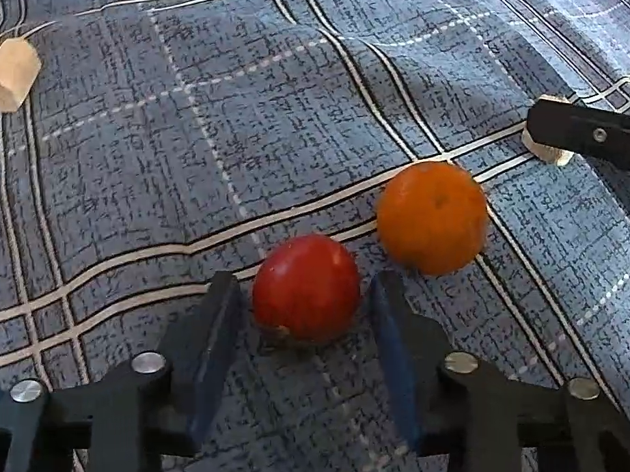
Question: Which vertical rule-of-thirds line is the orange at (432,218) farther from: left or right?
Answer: Left

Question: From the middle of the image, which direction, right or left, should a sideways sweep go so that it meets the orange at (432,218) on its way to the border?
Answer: Right

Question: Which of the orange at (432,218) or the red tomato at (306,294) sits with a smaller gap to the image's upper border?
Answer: The orange

